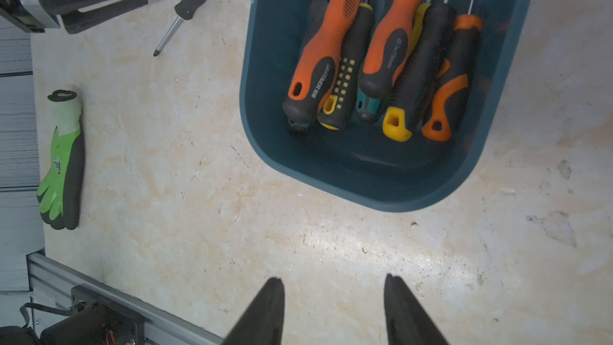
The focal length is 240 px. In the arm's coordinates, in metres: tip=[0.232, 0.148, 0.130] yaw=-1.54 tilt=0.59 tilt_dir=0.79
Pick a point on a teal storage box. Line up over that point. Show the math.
Teal storage box: pixel (368, 183)
Going straight down, the gripper lands at: (396, 199)
Offset right in the image ≈ -0.011 m
Offset up in the image ≈ 0.020 m
Image right, in the arm's axes = (cos(yaw), sin(yaw)) = (cos(-1.54), sin(-1.54)) = (0.031, -1.000)
Image up, in the arm's axes = (-sin(yaw), cos(yaw)) = (1.000, 0.031)
Move = offset right × image right + offset up × image up = -0.011 × (0.031, -1.000) + 0.020 × (1.000, 0.031) = (0.020, 0.012) m
Target = tip + move = (0.232, 0.148) + (0.020, 0.012) = (0.252, 0.160) m
Distance to move = √(0.020² + 0.012²) = 0.023 m
Lined up already (within 0.02 m)? 0.023 ≥ 0.02, so no
